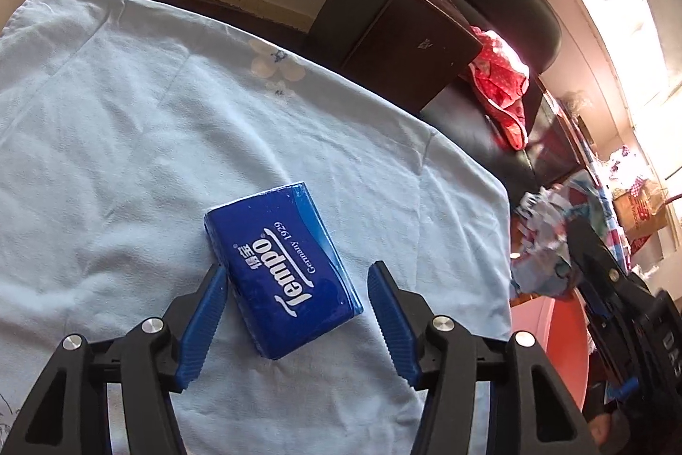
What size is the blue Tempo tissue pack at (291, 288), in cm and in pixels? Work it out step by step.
Physical size ≈ 7.1 cm
Edge pixels: (249, 196), (315, 338)
Apparent size = √((315 − 249)² + (338 − 196)²) = 157 px
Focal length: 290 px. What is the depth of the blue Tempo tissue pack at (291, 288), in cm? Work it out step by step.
Depth = focal length × physical size / apparent size = 290 × 7.1 / 157 = 13.1 cm
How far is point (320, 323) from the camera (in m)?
0.12
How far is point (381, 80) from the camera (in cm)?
47.7
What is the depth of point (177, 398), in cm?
10.4
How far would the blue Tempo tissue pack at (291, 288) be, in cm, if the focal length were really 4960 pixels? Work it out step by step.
Depth = focal length × physical size / apparent size = 4960 × 7.1 / 157 = 224.3 cm
